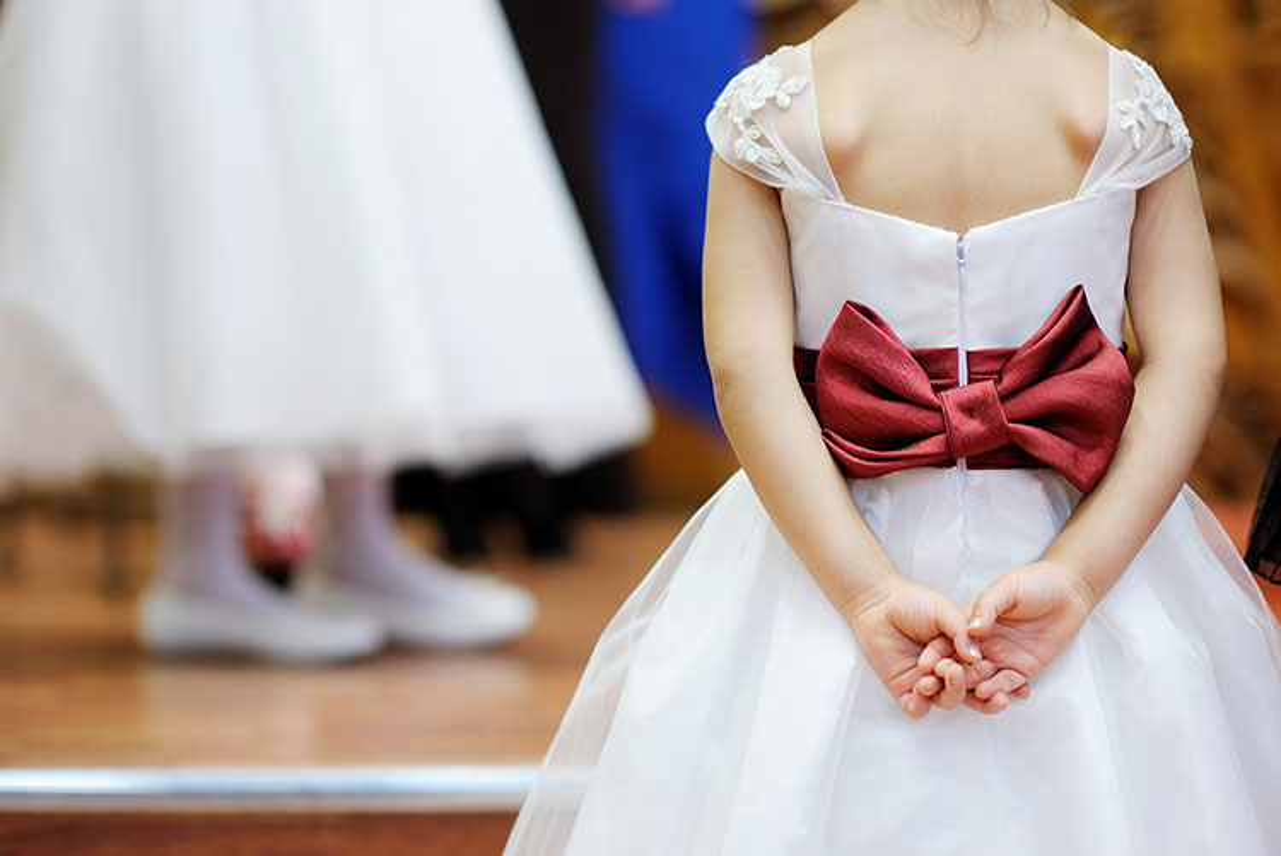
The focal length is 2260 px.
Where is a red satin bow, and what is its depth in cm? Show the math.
Location: (974, 416)
Edge pixels: (807, 395), (1131, 398)
Size in the image = sqrt((1131 - 807)^2 + (398 - 395)^2) = 324 px
Real size ≈ 19.9 cm
Depth = focal length * real size / size in the image = 2260 * 19.9 / 324 = 138.8 cm
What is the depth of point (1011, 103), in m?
1.42
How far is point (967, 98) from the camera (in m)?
1.42
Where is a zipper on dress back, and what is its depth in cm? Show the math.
Location: (960, 334)
Edge pixels: (960, 234), (964, 487)
Size in the image = sqrt((964 - 960)^2 + (487 - 234)^2) = 253 px
Real size ≈ 15.7 cm
Depth = focal length * real size / size in the image = 2260 * 15.7 / 253 = 140.2 cm
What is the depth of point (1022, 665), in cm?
134.3
